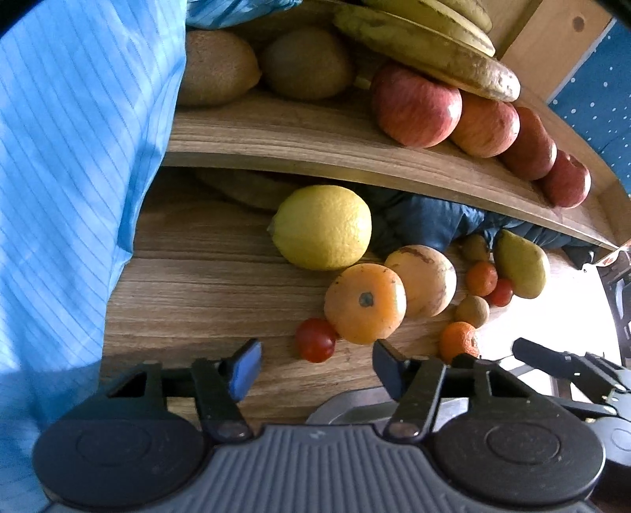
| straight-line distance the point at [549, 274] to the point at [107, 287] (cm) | 33.8 |
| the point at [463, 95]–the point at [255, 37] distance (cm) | 15.2 |
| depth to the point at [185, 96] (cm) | 12.8 |
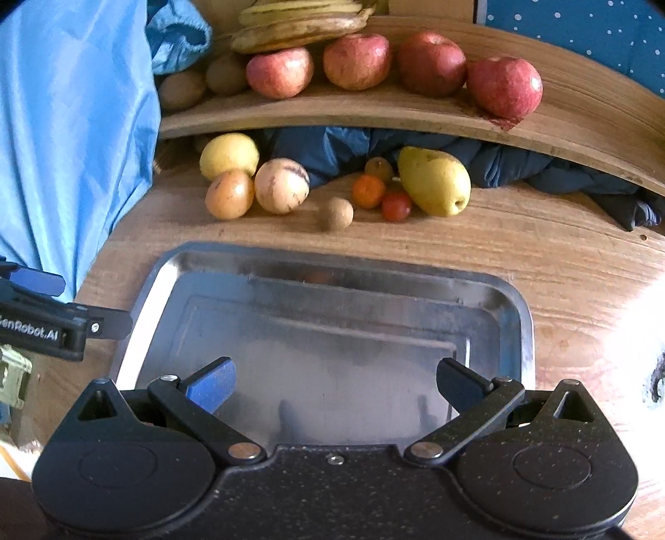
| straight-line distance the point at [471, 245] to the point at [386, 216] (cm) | 7.6 |
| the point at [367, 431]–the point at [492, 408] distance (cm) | 12.3 |
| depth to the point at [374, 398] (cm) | 18.7 |
